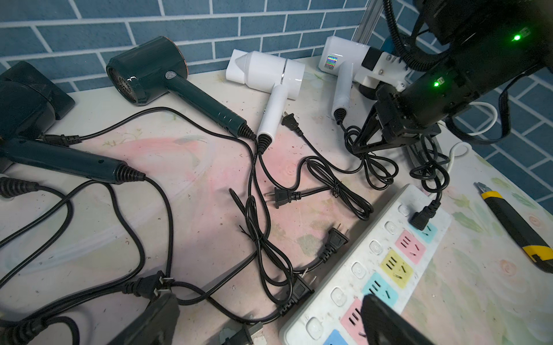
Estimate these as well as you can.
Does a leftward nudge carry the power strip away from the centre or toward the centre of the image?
toward the centre
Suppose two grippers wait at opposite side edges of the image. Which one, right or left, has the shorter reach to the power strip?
right
